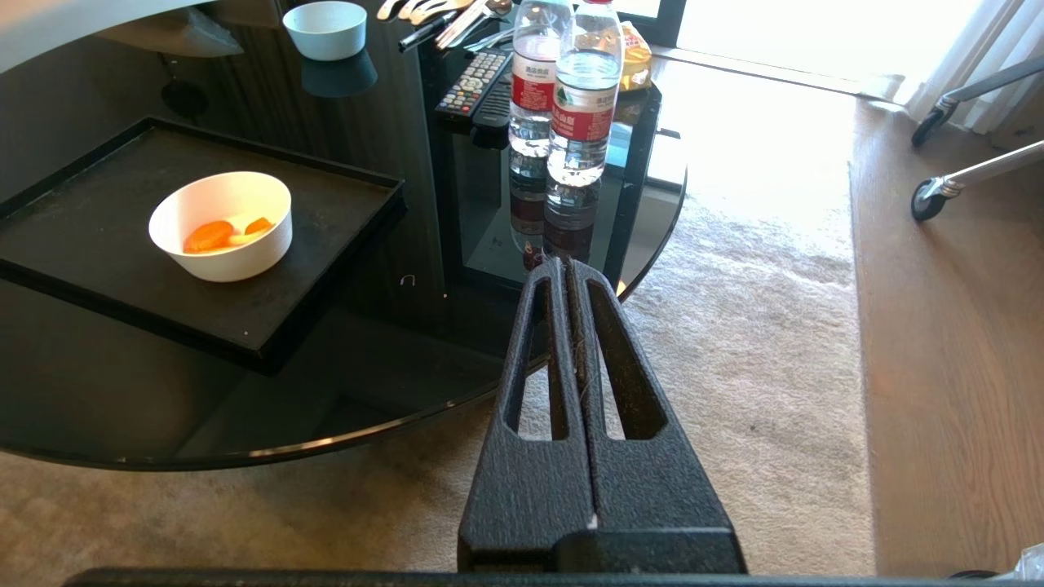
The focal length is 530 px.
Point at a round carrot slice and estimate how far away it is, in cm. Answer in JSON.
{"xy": [208, 237], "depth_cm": 50.4}
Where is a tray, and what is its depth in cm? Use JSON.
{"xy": [81, 253], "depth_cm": 50.2}
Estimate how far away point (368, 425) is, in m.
0.395
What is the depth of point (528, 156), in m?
0.623
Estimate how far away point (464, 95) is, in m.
0.700
